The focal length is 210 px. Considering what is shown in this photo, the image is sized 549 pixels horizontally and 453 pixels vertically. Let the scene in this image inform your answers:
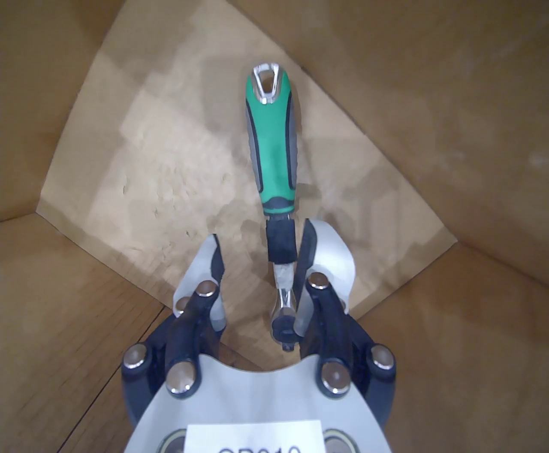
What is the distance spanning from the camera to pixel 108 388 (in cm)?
12.5

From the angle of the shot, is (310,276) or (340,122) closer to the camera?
(310,276)

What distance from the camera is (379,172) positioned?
5.63 inches

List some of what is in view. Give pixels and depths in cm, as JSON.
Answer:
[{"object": "box floor", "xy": [163, 172], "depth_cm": 15.3}, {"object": "ratchet wrench", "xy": [271, 154], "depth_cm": 12.0}]

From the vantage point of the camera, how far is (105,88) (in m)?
0.135

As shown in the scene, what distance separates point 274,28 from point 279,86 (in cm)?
3.3

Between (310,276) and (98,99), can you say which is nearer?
(310,276)

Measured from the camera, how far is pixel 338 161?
0.143 m

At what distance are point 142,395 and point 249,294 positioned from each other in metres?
0.129

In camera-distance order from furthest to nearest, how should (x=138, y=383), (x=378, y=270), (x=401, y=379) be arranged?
(x=378, y=270) → (x=401, y=379) → (x=138, y=383)

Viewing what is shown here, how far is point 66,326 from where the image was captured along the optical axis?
0.133m

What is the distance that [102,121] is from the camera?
0.469 ft

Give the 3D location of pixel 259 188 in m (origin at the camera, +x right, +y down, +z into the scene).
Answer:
(-0.005, -0.021, 0.134)

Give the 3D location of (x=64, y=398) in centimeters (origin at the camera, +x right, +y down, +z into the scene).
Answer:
(-11.4, 10.1, 10.6)

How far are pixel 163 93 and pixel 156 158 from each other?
4.4cm

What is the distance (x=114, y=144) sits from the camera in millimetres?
148

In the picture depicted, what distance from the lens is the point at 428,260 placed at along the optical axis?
0.532ft

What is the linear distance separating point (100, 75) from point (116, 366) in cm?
19.9
